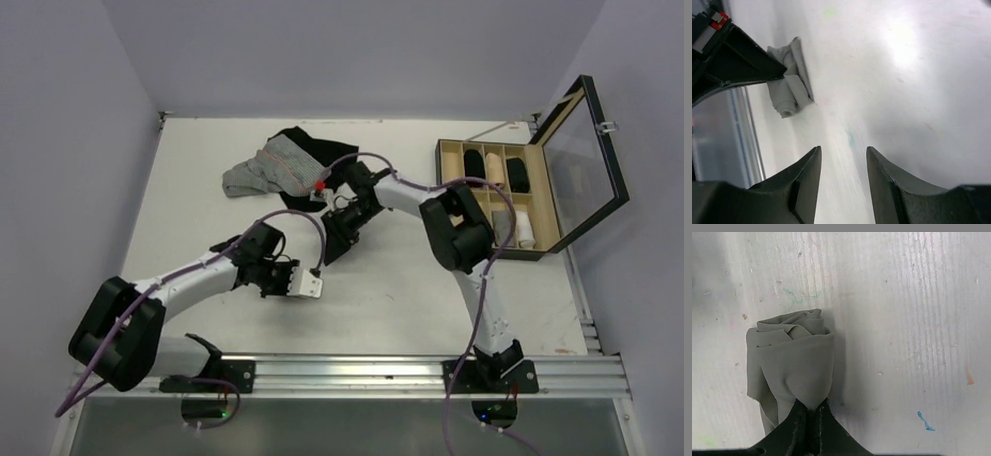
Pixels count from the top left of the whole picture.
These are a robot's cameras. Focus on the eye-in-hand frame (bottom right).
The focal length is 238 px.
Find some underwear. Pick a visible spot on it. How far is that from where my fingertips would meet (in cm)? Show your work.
Where the fingertips would meet: at (816, 401), depth: about 14.8 cm
Underwear: at (791, 361), depth: about 12.3 cm
Ahead = object depth - fingertip depth = 12.3 - 14.8 = -2.5 cm
Right of the fingertips: about -1.1 cm
Down from the fingertips: about -2.5 cm
Straight-line distance = sqrt(ahead^2 + right^2 + down^2) = sqrt((-2.5)^2 + (-1.1)^2 + (-2.5)^2) = 3.7 cm
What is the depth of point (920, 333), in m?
0.14
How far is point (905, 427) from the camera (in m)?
0.15
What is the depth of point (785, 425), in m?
0.10
